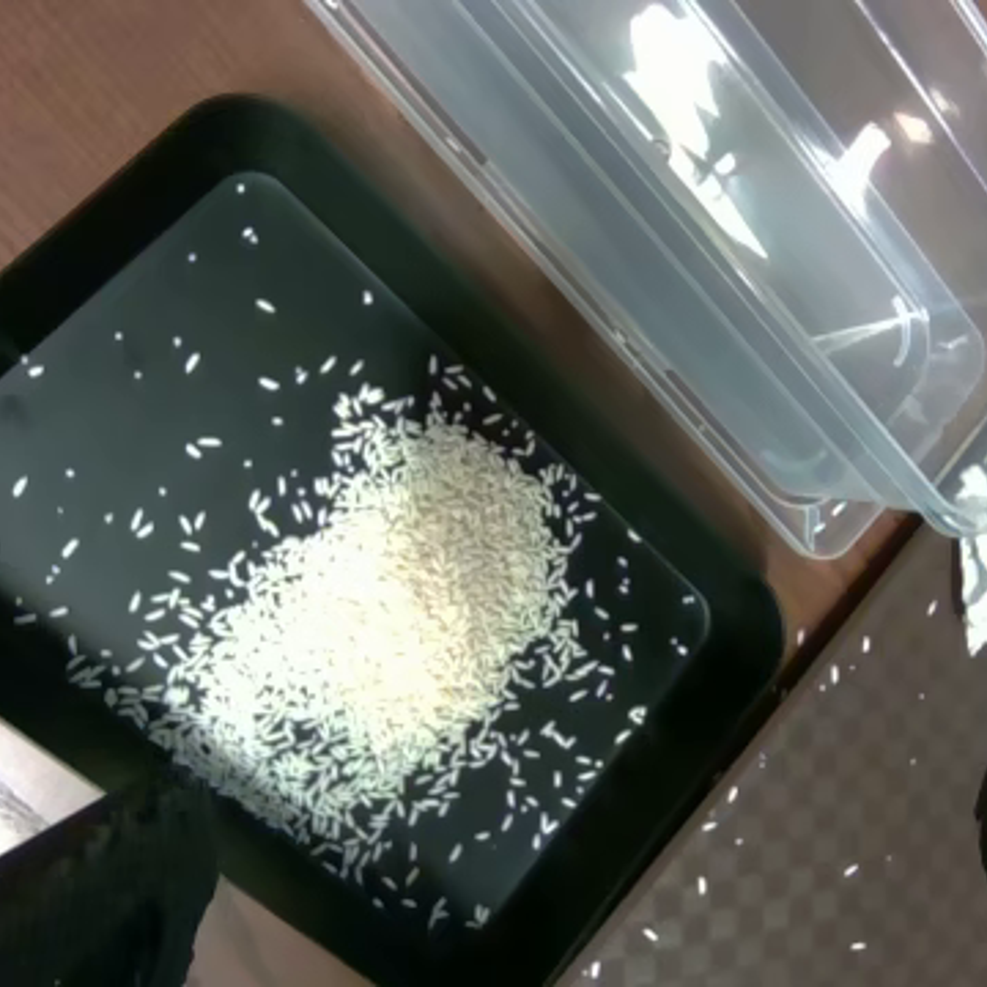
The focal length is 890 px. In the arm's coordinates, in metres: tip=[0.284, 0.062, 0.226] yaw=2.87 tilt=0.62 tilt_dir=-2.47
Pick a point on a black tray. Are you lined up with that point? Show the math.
Black tray: pixel (1, 401)
Where the gripper would land if lowered straight down: (331, 610)
Offset right in the image ≈ -0.101 m
Offset up in the image ≈ 0.067 m
Image right, in the arm's axes = (cos(yaw), sin(yaw)) = (cos(2.87), sin(2.87)) = (-0.963, 0.268)
Image up, in the arm's axes = (-sin(yaw), cos(yaw)) = (-0.268, -0.963)
Move = offset right × image right + offset up × image up = -0.101 × (-0.963, 0.268) + 0.067 × (-0.268, -0.963) = (0.079, -0.092) m
New position = tip + move = (0.284, 0.062) + (0.079, -0.092) = (0.363, -0.030) m
Distance to move = √(0.079² + (-0.092)²) = 0.121 m
Lined up (within 0.02 m)? 0.121 ≥ 0.02, so no
